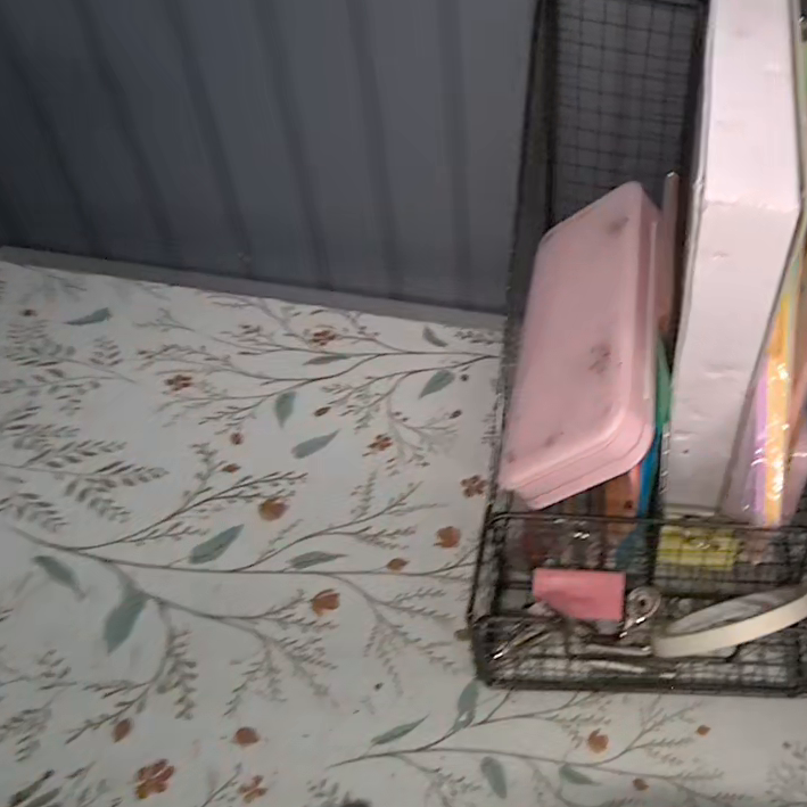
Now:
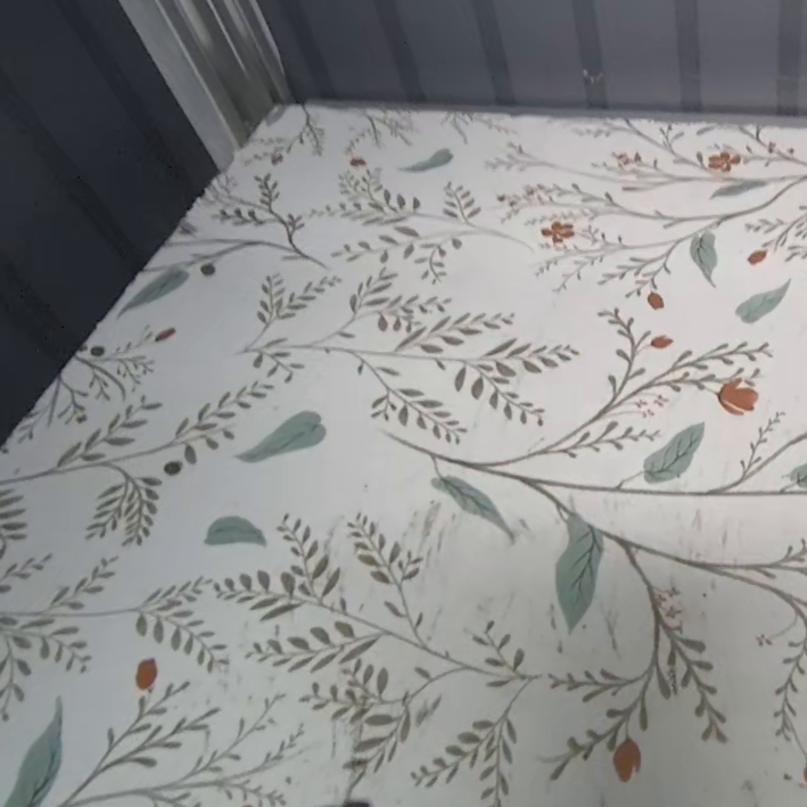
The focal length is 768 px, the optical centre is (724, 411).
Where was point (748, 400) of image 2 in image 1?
[279, 511]
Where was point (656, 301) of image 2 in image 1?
[237, 438]
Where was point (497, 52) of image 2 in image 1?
[168, 234]
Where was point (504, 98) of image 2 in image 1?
[174, 264]
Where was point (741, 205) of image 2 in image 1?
[324, 372]
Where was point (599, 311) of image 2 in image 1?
[192, 443]
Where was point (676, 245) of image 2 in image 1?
[265, 398]
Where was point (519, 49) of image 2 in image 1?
[185, 234]
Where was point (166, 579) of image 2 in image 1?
out of view
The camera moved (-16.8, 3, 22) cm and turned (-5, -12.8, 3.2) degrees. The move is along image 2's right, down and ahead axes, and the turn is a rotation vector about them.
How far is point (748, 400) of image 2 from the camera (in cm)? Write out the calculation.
Match in image 1: (279, 511)
Lens distortion: small
With the camera's turn undone = (279, 511) rotated by (5, 12.8, -3.2) degrees = (491, 455)
Disparity in x = 491 - 748 = -257 px
Pixels from centre = 491 - 724 = -233 px
Depth = (focal length · move right - pixels from centre · move ahead) / disparity = (768 · (-16.8) - (-233) · 22) / (-257) = (-12902.4 - (-5126)) / (-257) = -7776.4 / (-257) = 30.3 cm
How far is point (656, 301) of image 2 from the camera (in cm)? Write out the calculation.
Match in image 1: (237, 438)
Lens distortion: small
With the camera's turn undone = (237, 438) rotated by (5, 12.8, -3.2) degrees = (451, 391)
Disparity in x = 451 - 656 = -205 px
Pixels from centre = 451 - 724 = -273 px
Depth = (focal length · move right - pixels from centre · move ahead) / disparity = (768 · (-16.8) - (-273) · 22) / (-205) = (-12902.4 - (-6006)) / (-205) = -6896.4 / (-205) = 33.6 cm
